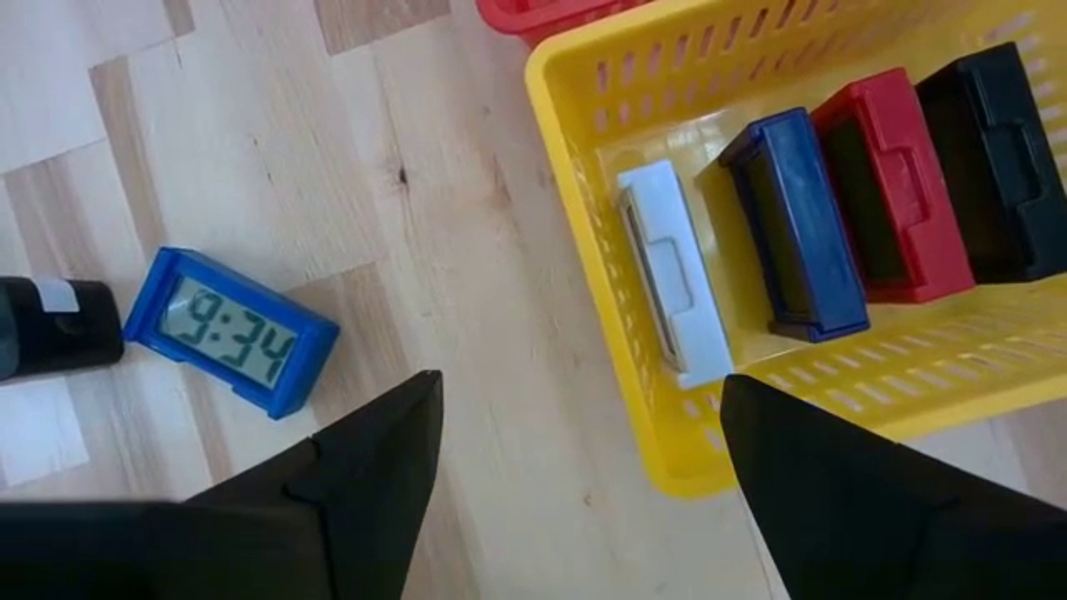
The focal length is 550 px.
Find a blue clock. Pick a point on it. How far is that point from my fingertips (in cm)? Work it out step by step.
Where the fingertips would meet: at (588, 396), depth ≈ 10.9 cm
Blue clock: at (230, 349), depth ≈ 18.3 cm
Ahead = object depth - fingertip depth = 18.3 - 10.9 = 7.4 cm
Right of the fingertips ≈ -11.3 cm
Down from the fingertips ≈ -0.3 cm
Total distance = sqrt(ahead^2 + right^2 + down^2) = sqrt(7.4^2 + (-11.3)^2 + (-0.3)^2) = 13.5 cm
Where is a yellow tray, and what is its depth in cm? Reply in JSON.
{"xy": [667, 459], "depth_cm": 13.1}
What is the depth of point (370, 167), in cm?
19.1
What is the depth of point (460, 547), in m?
0.19
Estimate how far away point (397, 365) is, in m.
0.19
